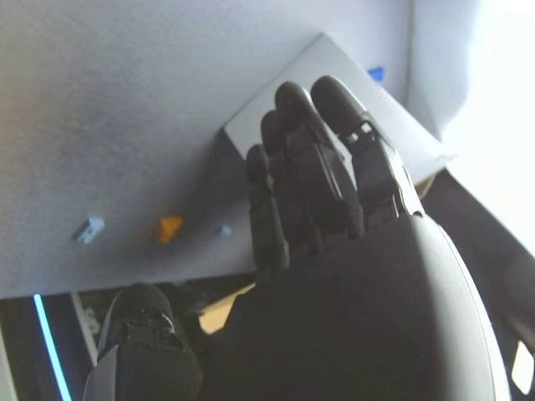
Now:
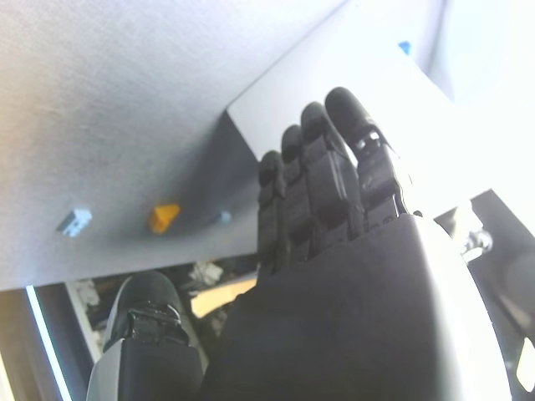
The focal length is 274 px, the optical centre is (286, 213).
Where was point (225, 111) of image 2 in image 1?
[222, 129]
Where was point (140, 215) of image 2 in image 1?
[147, 226]
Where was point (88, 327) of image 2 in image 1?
[95, 343]
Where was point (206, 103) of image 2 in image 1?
[205, 121]
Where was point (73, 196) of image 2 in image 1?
[89, 205]
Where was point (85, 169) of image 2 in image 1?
[100, 179]
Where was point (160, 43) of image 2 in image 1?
[164, 71]
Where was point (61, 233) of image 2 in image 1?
[76, 240]
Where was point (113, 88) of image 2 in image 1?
[126, 109]
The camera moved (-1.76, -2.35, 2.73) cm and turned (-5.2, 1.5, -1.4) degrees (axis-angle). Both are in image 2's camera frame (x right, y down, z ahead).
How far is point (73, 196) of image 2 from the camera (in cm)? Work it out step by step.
Same point in image 1: (89, 205)
Lens distortion: small
With the camera's turn undone = (89, 205) rotated by (5.2, -1.5, 1.4) degrees = (77, 175)
Parallax in y = 175 - 196 = -21 px
Pixels from centre = 175 - 213 = -38 px
Depth = (focal length * move down - pixels from centre * move ahead) / parallax = (274 * (-2.35) - (-38) * 2.73) / (-21) = (-643.9 - (-103.74)) / (-21) = -540.16 / (-21) = 25.7 cm
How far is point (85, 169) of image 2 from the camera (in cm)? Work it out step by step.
Same point in image 1: (100, 179)
Lens distortion: small
With the camera's turn undone = (100, 179) rotated by (5.2, -1.5, 1.4) degrees = (87, 148)
Parallax in y = 148 - 169 = -21 px
Pixels from centre = 148 - 213 = -65 px
Depth = (focal length * move down - pixels from centre * move ahead) / parallax = (274 * (-2.35) - (-65) * 2.73) / (-21) = (-643.9 - (-177.45)) / (-21) = -466.45 / (-21) = 22.2 cm
